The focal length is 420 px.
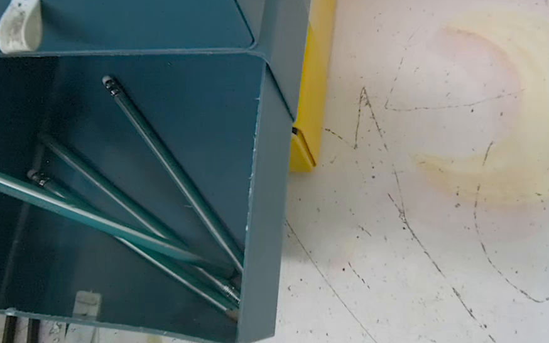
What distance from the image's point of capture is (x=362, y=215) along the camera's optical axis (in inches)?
12.09

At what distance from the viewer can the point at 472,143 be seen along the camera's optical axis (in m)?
0.301

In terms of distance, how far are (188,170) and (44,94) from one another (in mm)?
125

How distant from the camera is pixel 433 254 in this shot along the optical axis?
285mm

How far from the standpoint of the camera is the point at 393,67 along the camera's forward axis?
0.338 meters

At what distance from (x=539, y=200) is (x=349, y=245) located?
13.2cm

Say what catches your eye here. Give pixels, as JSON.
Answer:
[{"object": "yellow bottom drawer", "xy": [320, 52]}]

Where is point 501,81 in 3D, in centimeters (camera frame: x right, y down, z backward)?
(17.3, -6.4, -30.9)

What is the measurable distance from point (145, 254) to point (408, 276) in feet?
0.562

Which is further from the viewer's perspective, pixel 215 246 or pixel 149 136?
pixel 149 136

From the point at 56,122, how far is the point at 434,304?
282 mm

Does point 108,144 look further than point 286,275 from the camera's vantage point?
No

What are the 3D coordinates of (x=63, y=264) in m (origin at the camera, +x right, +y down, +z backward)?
(-0.129, 0.053, -0.272)

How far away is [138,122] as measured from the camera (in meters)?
0.280

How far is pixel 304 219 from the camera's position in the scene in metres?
0.318

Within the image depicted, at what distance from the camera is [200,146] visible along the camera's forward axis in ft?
0.872

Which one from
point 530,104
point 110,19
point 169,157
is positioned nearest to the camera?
point 110,19

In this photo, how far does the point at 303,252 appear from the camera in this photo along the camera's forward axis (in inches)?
12.24
